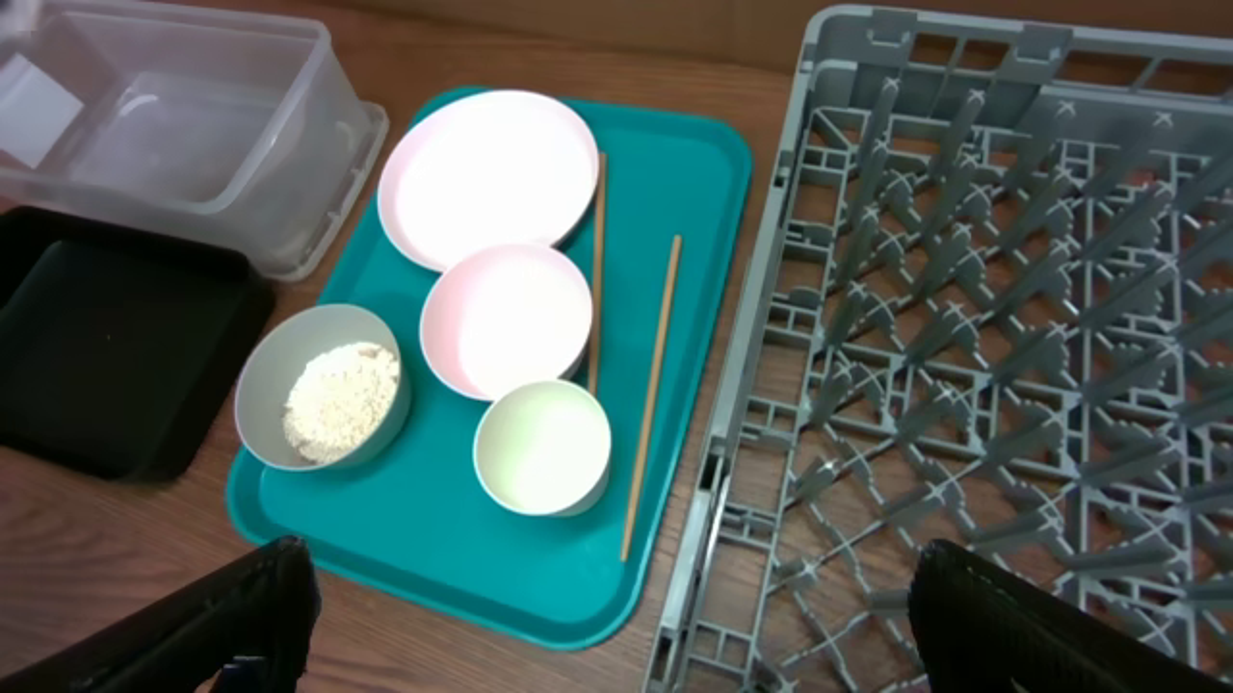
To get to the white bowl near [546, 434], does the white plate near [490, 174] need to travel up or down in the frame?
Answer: down
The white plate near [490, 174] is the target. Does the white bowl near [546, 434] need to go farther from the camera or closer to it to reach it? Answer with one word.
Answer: farther
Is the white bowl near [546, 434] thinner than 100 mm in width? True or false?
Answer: True
